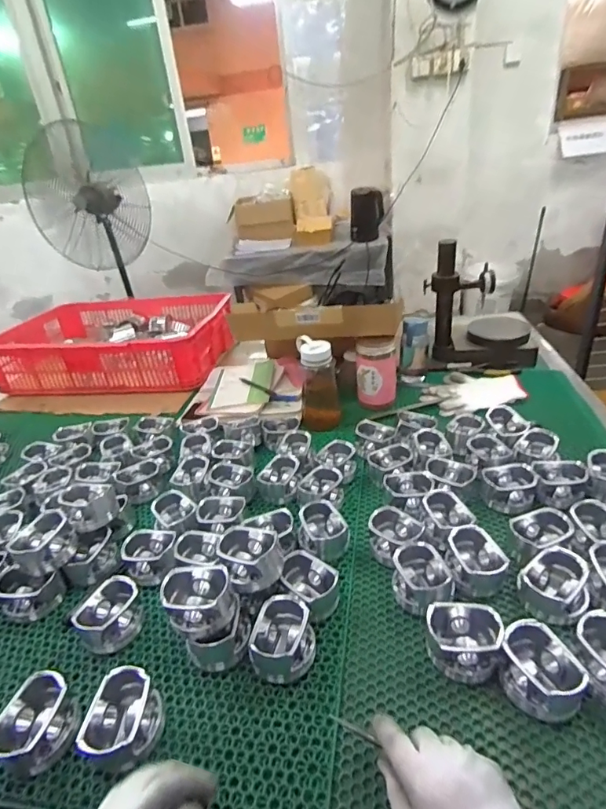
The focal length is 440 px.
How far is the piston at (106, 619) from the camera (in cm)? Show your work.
Endpoints: (80, 640), (139, 589)
Real size ≈ 9.8 cm
Size in the image = √((139 - 80)² + (640 - 589)²) = 78 px
Depth = focal length · real size / size in the image = 440 · 9.8 / 78 = 55.3 cm
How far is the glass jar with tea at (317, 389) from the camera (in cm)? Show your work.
Endpoints: (317, 339), (322, 431)
Real size ≈ 19.2 cm
Size in the image = √((322 - 317)² + (431 - 339)²) = 92 px
Depth = focal length · real size / size in the image = 440 · 19.2 / 92 = 91.8 cm
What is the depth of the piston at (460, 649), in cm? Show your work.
Endpoints: (464, 602), (464, 684)
Real size ≈ 9.0 cm
Size in the image = 684 - 602 = 82 px
Depth = focal length · real size / size in the image = 440 · 9.0 / 82 = 48.3 cm
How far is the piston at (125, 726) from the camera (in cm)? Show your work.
Endpoints: (144, 670), (96, 768)
Real size ≈ 11.0 cm
Size in the image = √((144 - 96)² + (768 - 670)²) = 109 px
Depth = focal length · real size / size in the image = 440 · 11.0 / 109 = 44.4 cm
